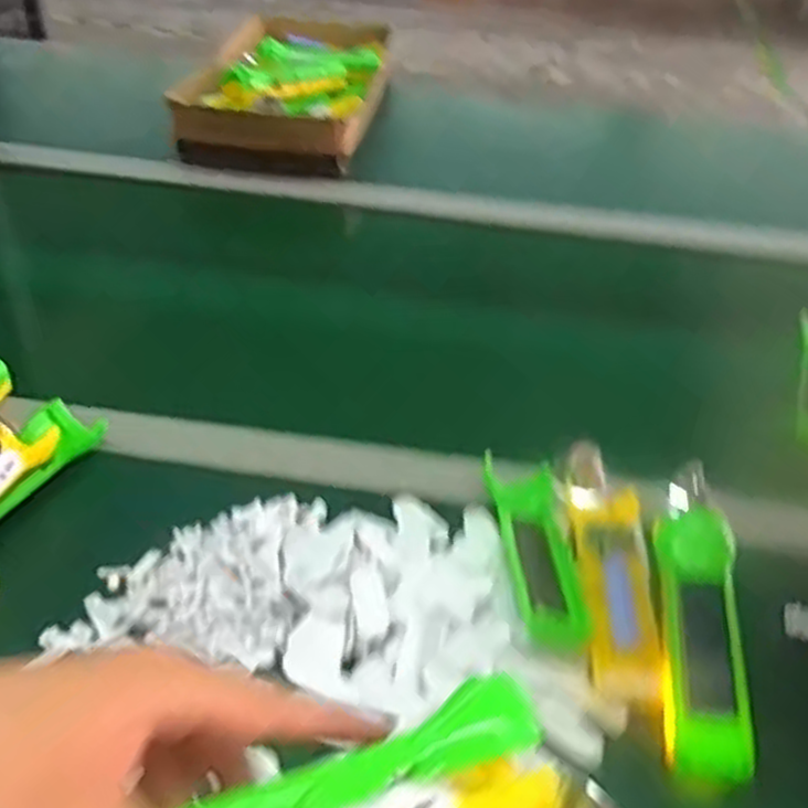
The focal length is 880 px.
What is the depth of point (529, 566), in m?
0.58
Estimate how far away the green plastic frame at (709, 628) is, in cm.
52.7
